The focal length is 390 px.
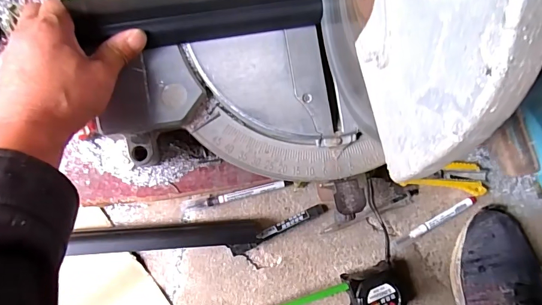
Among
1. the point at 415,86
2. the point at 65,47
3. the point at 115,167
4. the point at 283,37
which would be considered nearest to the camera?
the point at 415,86

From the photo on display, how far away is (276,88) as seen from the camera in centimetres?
40.2

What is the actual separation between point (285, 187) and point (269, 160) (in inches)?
3.83

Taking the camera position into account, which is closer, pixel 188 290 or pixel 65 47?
pixel 65 47

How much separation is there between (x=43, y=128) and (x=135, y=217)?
222mm

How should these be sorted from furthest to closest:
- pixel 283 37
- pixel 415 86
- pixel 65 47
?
pixel 283 37
pixel 65 47
pixel 415 86

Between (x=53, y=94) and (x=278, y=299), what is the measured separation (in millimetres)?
365

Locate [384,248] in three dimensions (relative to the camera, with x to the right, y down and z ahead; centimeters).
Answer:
(15.2, 12.9, 53.4)

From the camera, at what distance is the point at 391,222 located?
53.9cm

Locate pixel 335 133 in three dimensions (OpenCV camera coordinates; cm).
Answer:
(6.7, -2.0, 41.4)

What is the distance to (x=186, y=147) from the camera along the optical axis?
454mm

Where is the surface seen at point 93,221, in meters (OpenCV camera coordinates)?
(-0.213, 0.083, 0.457)

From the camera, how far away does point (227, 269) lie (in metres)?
0.494

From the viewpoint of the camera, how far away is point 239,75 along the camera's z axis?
39.6cm

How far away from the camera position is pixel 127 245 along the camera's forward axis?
44.2 cm

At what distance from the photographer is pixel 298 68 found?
405mm

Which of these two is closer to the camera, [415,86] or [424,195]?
[415,86]

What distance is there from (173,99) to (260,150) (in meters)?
0.106

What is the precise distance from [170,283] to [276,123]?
24.9cm

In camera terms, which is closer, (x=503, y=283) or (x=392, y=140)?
(x=392, y=140)

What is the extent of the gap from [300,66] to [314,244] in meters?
0.240

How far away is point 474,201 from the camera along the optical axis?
0.555 meters

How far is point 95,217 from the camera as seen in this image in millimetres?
459
